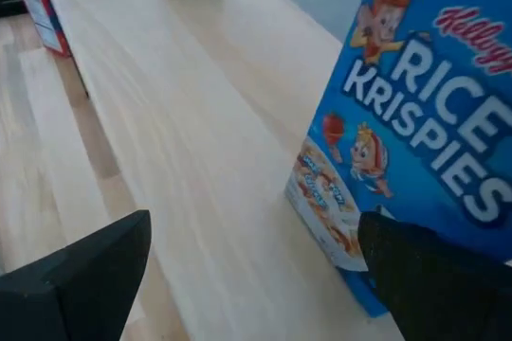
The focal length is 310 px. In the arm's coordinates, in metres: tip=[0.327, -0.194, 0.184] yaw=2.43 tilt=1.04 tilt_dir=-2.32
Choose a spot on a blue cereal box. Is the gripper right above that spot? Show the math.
Blue cereal box: at (433, 142)
Where the gripper would land: (247, 266)
Offset right in the picture ≈ 0.038 m
Offset up in the picture ≈ 0.000 m
Picture right, in the arm's axes = (cos(yaw), sin(yaw)) = (cos(2.43), sin(2.43)) = (-0.757, 0.653)
Picture up, in the arm's axes = (-sin(yaw), cos(yaw)) = (-0.653, -0.757)
Move = offset right × picture right + offset up × picture up = 0.038 × (-0.757, 0.653) + 0.000 × (-0.653, -0.757) = (-0.029, 0.025) m
New position = tip + move = (0.327, -0.194) + (-0.029, 0.025) = (0.298, -0.169) m
Distance to move = √((-0.029)² + 0.025²) = 0.038 m
Lined up (within 0.02 m)? 0.038 ≥ 0.02, so no
